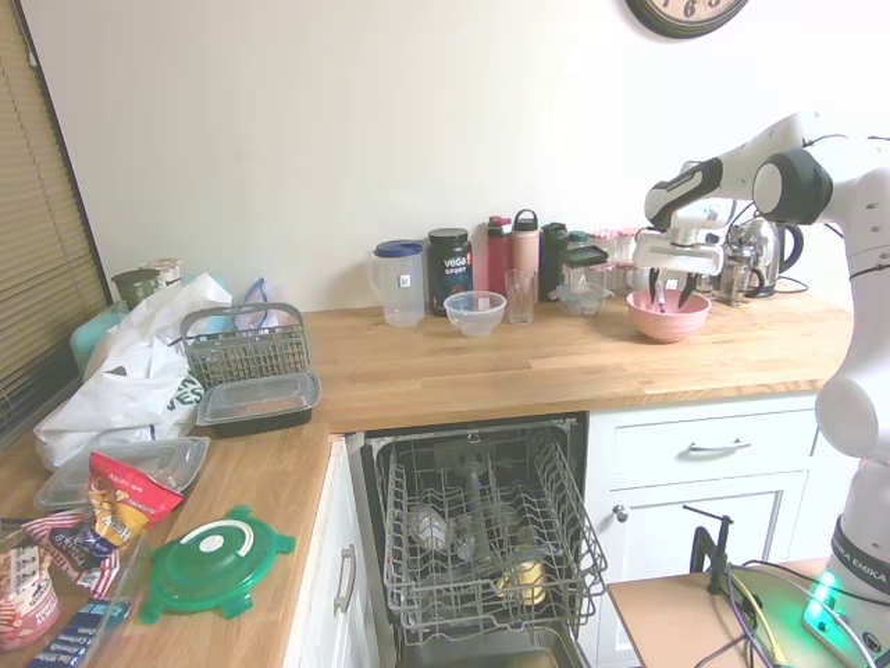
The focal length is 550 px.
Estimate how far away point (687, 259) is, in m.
1.284
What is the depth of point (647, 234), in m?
1.295
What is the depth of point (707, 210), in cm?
111.5
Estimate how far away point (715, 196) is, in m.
0.990
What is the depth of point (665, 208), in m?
1.101
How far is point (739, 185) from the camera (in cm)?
93.8
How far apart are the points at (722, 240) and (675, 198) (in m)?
0.244
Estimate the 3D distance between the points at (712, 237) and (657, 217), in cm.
19.5
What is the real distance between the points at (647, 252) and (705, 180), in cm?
33.3
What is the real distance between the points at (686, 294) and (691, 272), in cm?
6.0
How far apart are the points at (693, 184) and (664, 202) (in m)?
0.094
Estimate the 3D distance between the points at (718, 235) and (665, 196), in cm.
22.5
